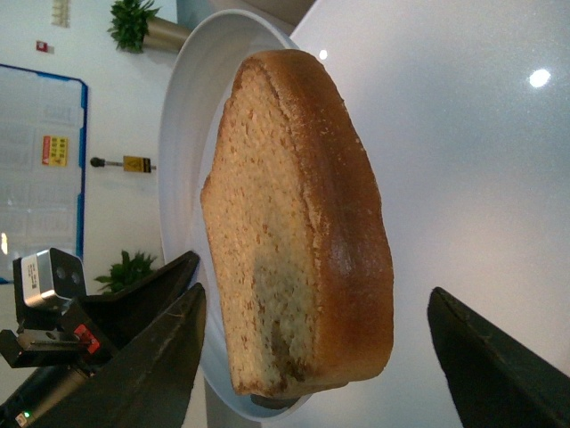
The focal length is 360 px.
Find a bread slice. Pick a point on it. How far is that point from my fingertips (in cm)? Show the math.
Where the fingertips would meet: pixel (312, 297), depth ≈ 10.0 cm
Bread slice: pixel (297, 240), depth ≈ 8.2 cm
Forward = object depth − fingertip depth = 8.2 − 10.0 = -1.8 cm
Right of the fingertips ≈ -0.5 cm
Down from the fingertips ≈ -1.7 cm
Straight-line distance = √(forward² + right² + down²) = √((-1.8)² + (-0.5)² + (-1.7)²) = 2.5 cm
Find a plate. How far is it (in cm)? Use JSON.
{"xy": [210, 57], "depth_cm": 20.3}
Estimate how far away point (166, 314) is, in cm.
8.5
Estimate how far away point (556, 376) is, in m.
0.068
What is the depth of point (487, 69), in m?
0.374
